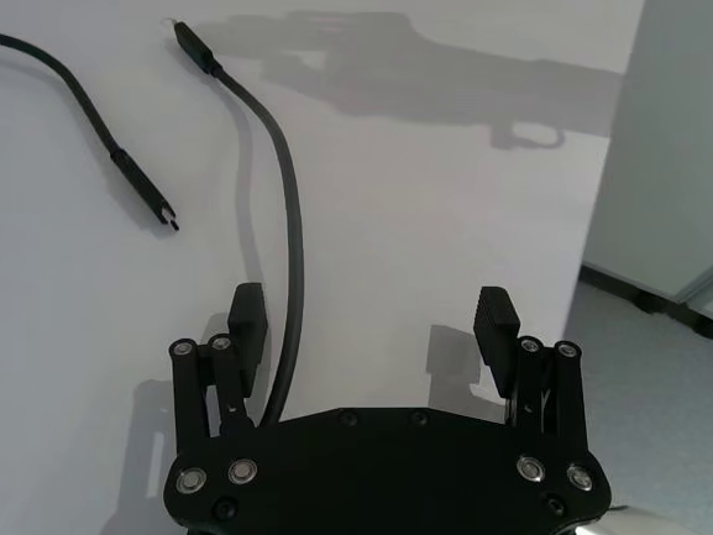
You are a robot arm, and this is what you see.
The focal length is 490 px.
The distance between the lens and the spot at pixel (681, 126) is 75.3cm.
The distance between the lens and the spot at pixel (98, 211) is 17.9cm.
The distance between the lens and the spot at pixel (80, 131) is 20.2cm.
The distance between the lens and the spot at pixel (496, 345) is 15.3cm.
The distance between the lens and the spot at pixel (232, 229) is 19.2cm.
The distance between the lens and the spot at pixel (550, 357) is 14.5cm.
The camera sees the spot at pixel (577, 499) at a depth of 9.3cm.
